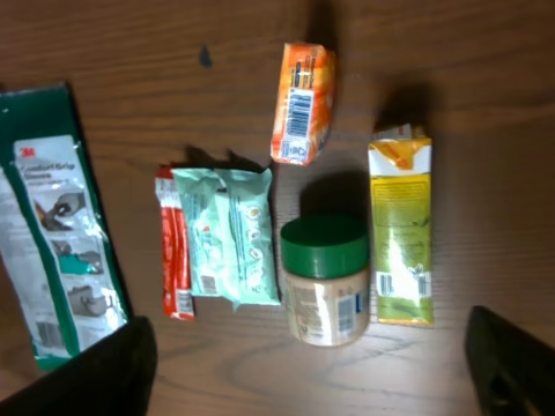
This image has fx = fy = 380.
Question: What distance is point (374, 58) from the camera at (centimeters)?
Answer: About 25.8cm from the camera.

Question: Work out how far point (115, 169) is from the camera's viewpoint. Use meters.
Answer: It's 0.344m away.

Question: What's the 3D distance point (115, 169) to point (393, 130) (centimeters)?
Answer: Looks like 24.5cm.

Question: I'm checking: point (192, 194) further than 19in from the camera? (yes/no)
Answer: No.

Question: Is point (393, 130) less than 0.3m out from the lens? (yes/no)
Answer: Yes.

